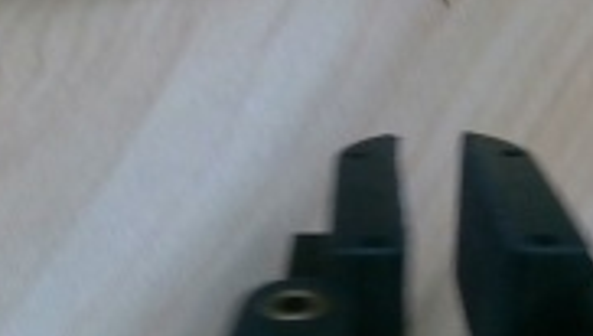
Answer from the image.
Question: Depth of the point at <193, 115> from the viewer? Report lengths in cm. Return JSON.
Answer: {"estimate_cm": 14.1}

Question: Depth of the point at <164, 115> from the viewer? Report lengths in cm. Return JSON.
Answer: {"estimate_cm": 14.1}

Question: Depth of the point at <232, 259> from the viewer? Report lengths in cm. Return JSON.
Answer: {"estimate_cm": 12.8}

